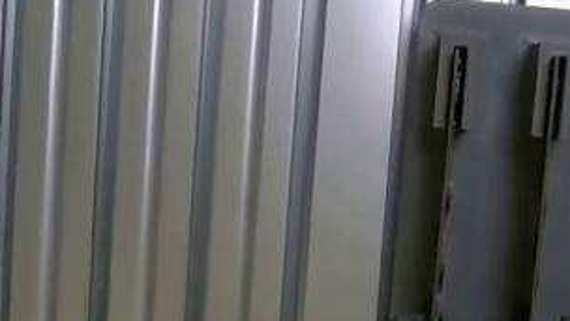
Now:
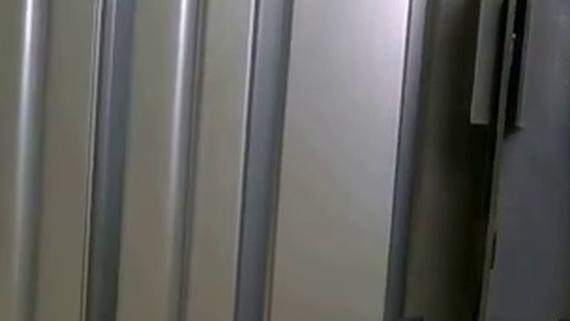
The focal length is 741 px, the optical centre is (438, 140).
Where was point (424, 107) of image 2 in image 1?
[408, 117]
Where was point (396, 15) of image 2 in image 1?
[389, 58]
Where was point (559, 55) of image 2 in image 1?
[492, 84]
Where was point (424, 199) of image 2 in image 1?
[408, 176]
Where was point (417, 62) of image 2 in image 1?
[403, 88]
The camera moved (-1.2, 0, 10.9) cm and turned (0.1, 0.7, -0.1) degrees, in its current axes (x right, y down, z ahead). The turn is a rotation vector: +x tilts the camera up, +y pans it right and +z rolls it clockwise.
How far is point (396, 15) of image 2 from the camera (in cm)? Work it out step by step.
In image 1: (389, 58)
Lens distortion: small
Without the rotation = (389, 58) rotated by (-0.1, -0.7, 0.1) degrees = (380, 59)
Shift in y = 59 - 15 = 44 px
Pixels from centre = 59 - 140 = -81 px
Depth = (focal length × move down - pixels from centre × move ahead) / shift = (741 × 0 - (-81) × 10.9) / 44 = (0 - (-882.9)) / 44 = 882.9 / 44 = 20.1 cm
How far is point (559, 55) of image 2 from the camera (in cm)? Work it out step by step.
In image 1: (492, 84)
Lens distortion: small
Without the rotation = (492, 84) rotated by (-0.1, -0.7, 0.1) degrees = (483, 85)
Shift in x = 483 - 559 = -76 px
Pixels from centre = 483 - 438 = 45 px
Depth = (focal length × move right - pixels from centre × move ahead) / shift = (741 × (-1.2) - 45 × 10.9) / (-76) = (-889.2 - 490.5) / (-76) = -1379.7 / (-76) = 18.2 cm
